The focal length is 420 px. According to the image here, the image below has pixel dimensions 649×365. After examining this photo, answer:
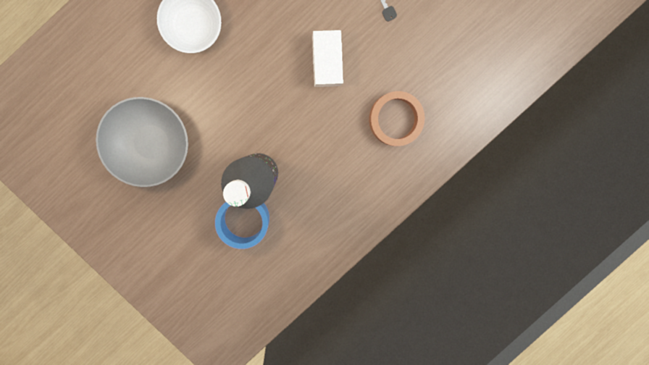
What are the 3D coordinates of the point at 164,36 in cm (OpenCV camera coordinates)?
(-28.0, -25.5, 73.1)

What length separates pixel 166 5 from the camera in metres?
0.736

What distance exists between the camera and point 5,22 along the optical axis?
1.306m

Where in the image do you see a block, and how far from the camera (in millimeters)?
[327, 58], 745 millimeters

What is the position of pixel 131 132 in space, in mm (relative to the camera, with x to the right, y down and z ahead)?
(-357, -92, 774)

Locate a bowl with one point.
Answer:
(189, 24)

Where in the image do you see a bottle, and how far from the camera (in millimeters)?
(249,180), 551 millimeters

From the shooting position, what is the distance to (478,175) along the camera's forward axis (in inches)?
41.20

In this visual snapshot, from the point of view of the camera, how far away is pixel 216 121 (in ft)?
2.580

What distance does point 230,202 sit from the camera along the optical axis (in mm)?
504

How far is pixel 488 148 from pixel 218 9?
78.7cm

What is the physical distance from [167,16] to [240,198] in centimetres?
43.5

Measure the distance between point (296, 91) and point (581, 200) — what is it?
517mm

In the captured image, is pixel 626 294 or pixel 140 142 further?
pixel 626 294

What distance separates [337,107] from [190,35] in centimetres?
29.9

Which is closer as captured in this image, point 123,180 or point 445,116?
point 123,180

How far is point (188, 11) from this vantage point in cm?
75.9

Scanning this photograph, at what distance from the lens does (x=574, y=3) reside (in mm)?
808

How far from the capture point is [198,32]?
0.764m
